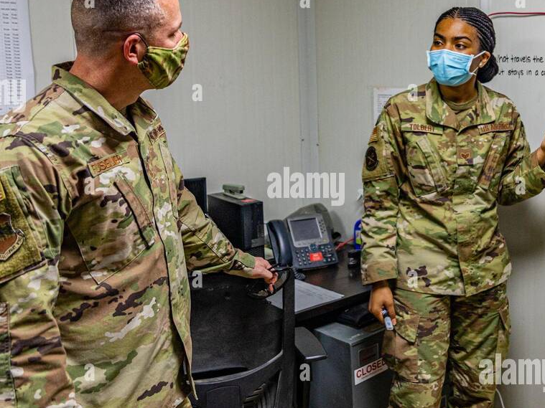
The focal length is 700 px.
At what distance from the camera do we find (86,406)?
1.33 metres

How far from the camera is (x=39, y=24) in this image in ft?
8.01

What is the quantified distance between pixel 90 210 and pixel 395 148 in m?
1.17

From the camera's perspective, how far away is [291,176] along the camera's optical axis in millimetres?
3249

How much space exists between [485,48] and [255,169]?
1.26 m

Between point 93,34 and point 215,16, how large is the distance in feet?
5.27

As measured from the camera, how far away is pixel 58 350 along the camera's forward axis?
1.17m

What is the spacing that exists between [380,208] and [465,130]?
0.36 m

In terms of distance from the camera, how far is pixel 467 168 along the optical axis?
214cm

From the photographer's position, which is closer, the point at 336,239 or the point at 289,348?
the point at 289,348

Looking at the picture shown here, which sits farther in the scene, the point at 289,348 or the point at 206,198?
the point at 206,198

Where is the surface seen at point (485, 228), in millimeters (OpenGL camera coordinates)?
(668, -76, -2165)

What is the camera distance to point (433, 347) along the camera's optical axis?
85.8 inches

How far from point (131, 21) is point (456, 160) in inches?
45.7

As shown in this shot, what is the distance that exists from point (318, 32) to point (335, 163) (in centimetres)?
60

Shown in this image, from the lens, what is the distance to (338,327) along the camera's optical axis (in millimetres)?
2435

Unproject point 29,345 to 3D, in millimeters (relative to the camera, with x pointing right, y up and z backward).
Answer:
(-386, -227, -1133)

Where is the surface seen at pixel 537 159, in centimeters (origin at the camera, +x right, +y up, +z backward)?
(80, 13, -208)

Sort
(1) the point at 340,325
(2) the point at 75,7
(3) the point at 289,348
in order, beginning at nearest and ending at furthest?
(2) the point at 75,7, (3) the point at 289,348, (1) the point at 340,325

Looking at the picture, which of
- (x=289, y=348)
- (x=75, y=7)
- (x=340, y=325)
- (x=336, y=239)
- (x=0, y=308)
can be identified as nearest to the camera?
(x=0, y=308)

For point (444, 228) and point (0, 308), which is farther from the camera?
point (444, 228)

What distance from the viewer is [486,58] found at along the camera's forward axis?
213 cm

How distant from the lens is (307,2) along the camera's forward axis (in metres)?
3.19
